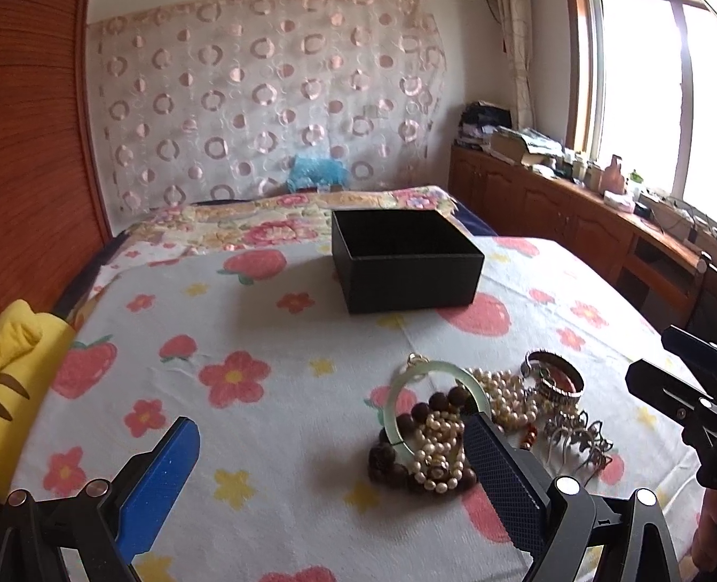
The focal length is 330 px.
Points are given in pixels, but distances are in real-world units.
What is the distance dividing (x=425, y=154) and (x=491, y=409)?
2.27m

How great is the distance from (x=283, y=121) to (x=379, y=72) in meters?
0.70

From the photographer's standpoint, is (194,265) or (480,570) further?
(194,265)

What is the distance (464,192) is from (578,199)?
100.4cm

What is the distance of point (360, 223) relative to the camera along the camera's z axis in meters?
0.38

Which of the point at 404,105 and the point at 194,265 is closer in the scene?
the point at 194,265

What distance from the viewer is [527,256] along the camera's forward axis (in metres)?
0.44

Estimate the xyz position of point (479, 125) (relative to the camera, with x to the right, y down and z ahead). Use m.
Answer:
(0.832, -1.139, 1.926)

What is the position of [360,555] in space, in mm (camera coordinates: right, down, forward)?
(4, 132, 127)

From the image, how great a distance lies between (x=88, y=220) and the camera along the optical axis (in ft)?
2.94

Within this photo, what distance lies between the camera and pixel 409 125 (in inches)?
79.57

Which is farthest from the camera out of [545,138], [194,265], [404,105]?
[404,105]

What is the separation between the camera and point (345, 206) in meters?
1.38

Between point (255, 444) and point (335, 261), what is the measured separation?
8.87 inches

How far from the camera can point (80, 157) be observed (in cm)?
80.3

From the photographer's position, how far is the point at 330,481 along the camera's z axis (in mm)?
163

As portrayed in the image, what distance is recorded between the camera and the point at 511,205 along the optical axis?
5.622ft

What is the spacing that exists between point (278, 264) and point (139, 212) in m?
2.07

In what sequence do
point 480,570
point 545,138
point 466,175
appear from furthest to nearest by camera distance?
point 466,175, point 545,138, point 480,570

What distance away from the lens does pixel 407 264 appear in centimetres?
27.6

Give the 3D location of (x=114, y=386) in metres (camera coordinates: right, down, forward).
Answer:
(-0.197, 0.073, 0.204)

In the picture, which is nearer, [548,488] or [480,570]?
[548,488]

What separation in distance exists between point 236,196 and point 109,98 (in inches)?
46.26
